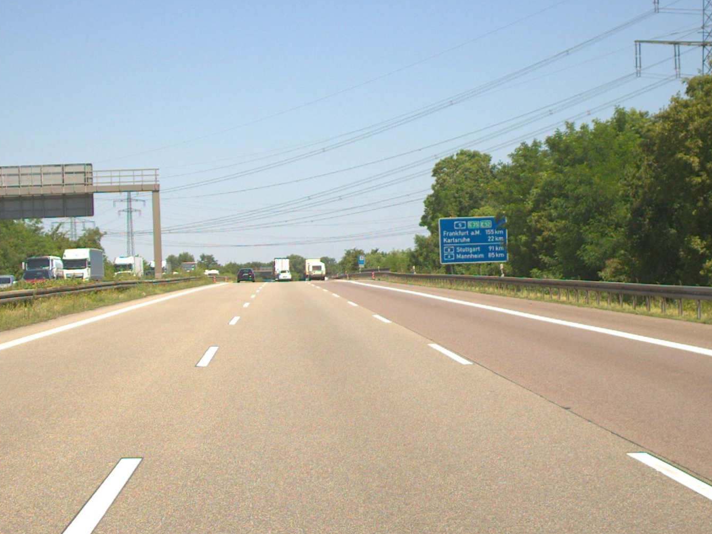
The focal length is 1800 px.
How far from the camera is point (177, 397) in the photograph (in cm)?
1969

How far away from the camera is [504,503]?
439 inches

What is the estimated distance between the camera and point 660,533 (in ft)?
32.0

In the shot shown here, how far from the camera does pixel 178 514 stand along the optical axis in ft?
35.1

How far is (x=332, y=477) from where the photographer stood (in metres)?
12.4

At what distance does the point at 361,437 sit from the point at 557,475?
3.04m

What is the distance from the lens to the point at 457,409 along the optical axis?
18378 mm

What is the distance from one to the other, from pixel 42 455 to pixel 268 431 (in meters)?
2.60

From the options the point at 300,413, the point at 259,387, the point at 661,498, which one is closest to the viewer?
the point at 661,498

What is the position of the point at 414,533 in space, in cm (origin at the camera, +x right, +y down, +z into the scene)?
(32, 146, 995)

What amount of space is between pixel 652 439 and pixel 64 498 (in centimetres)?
552

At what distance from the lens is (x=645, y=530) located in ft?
32.9

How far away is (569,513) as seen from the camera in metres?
10.7

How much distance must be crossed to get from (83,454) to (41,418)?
340cm

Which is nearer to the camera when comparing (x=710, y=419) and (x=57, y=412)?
(x=710, y=419)

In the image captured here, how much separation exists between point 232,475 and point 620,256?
66.4m

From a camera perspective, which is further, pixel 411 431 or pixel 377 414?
pixel 377 414

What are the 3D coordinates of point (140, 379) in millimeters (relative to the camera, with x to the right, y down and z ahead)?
(-2726, 1421, 22773)

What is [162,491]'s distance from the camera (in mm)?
11875

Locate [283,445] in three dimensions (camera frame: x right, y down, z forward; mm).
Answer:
(-593, 1450, 14742)

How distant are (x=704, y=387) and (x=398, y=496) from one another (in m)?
10.1

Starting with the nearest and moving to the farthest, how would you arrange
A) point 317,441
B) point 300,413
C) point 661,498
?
point 661,498, point 317,441, point 300,413

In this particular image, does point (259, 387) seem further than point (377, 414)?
Yes
